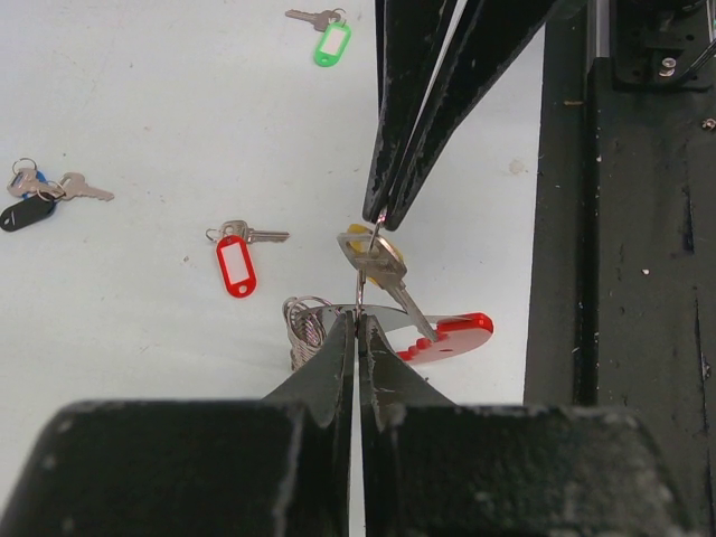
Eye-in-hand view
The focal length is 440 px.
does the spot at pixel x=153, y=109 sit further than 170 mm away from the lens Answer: Yes.
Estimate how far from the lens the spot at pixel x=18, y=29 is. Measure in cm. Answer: 43.1 cm.
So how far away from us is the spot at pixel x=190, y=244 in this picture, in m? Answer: 0.331 m.
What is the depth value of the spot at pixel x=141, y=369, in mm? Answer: 300 mm.
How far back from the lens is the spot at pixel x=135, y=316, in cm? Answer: 31.4 cm.
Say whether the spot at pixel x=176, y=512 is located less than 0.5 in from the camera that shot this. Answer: No.
